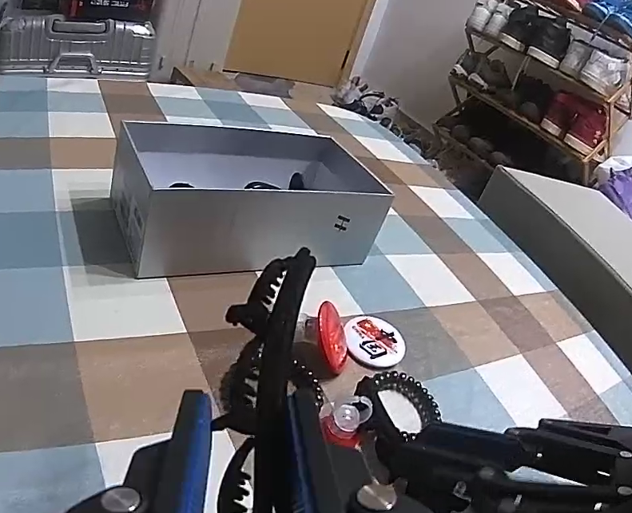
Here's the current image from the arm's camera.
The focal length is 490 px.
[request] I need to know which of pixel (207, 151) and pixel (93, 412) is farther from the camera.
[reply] pixel (207, 151)
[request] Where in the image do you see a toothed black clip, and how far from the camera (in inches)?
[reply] (275, 380), 4.8 in
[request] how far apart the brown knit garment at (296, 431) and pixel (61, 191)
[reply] brown knit garment not visible
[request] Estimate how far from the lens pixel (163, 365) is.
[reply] 9.5 in
